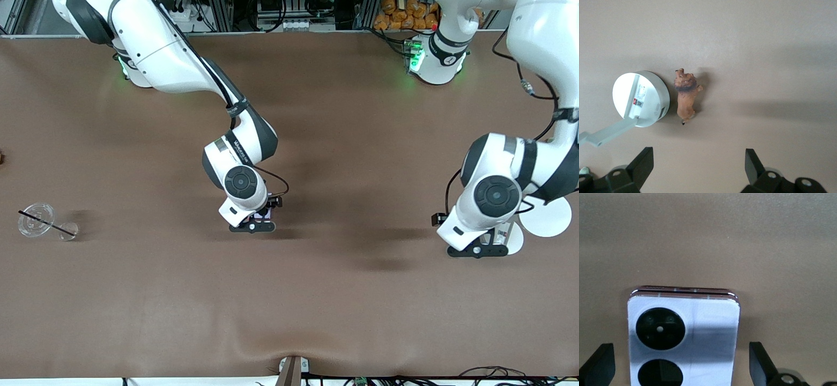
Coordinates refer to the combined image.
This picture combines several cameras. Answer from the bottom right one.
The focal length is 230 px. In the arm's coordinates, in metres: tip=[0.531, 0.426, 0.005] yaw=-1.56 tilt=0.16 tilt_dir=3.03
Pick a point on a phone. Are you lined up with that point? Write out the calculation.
Phone: pixel (684, 353)
Spot straight below the gripper: (682, 345)
Offset right in the picture ≈ 0.002 m
Offset up in the picture ≈ 0.002 m
Picture right, in the arm's axes = (cos(yaw), sin(yaw)) = (cos(-1.56), sin(-1.56)) = (0.011, -1.000)
Picture up, in the arm's axes = (-sin(yaw), cos(yaw)) = (1.000, 0.011)
Move = offset right * picture right + offset up * picture up = 0.002 * (0.011, -1.000) + 0.002 * (1.000, 0.011) = (0.002, -0.002) m
New position = tip + move = (0.531, 0.426) + (0.002, -0.002) = (0.533, 0.424) m
Length of the move = sqrt(0.002^2 + (-0.002)^2) = 0.003 m
Lined up (within 0.02 m)? 0.003 < 0.02, so yes
